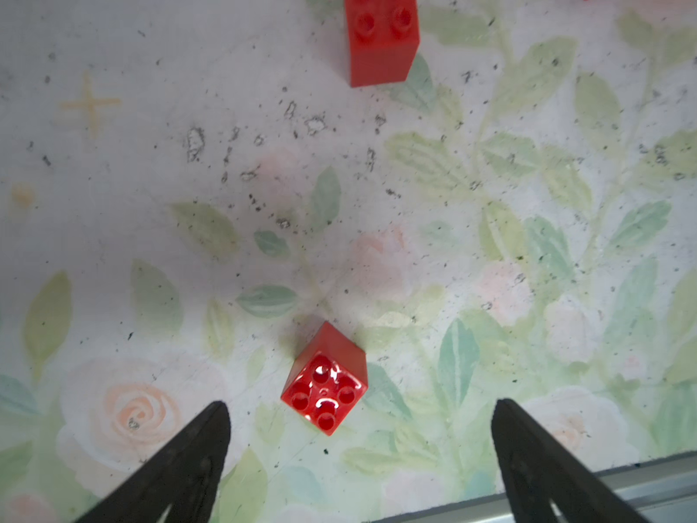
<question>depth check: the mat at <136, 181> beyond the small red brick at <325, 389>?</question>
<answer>Yes.</answer>
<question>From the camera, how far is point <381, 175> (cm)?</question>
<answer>Point <381, 175> sits about 17.1 cm away.</answer>
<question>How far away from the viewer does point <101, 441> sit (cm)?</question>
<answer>About 19.6 cm from the camera.</answer>
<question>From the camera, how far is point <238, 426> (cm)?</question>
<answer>It's about 19.3 cm away.</answer>
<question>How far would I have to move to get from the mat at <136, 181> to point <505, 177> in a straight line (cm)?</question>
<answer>I get 21.6 cm.</answer>
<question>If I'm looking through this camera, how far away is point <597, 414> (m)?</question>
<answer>Approximately 0.185 m.</answer>
